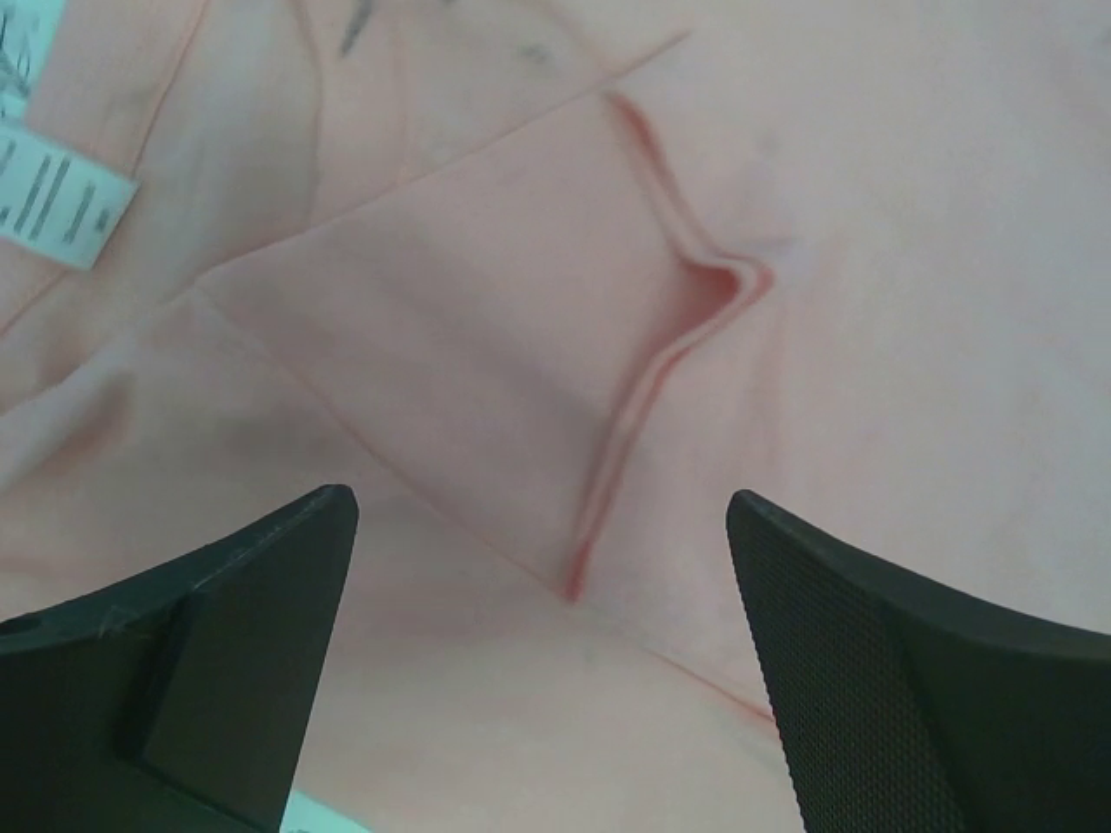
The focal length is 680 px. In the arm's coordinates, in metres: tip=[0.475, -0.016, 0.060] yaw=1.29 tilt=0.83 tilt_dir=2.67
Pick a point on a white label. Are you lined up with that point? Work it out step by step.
White label: at (63, 203)
Spot straight below the gripper: (507, 478)
Gap right in the image ≈ -0.110 m
Gap up in the image ≈ 0.070 m
Image right, in the arm's axes = (cos(yaw), sin(yaw)) = (cos(1.29), sin(1.29)) = (0.277, 0.961)
Image up, in the arm's axes = (-sin(yaw), cos(yaw)) = (-0.961, 0.277)
Move = gap right × image right + gap up × image up = -0.110 × (0.277, 0.961) + 0.070 × (-0.961, 0.277) = (-0.098, -0.086) m
Goal = tip + move = (0.475, -0.016) + (-0.098, -0.086) = (0.377, -0.102) m
Distance to move = √((-0.098)² + (-0.086)²) = 0.130 m
Lined up (within 0.02 m)? 0.130 ≥ 0.02, so no
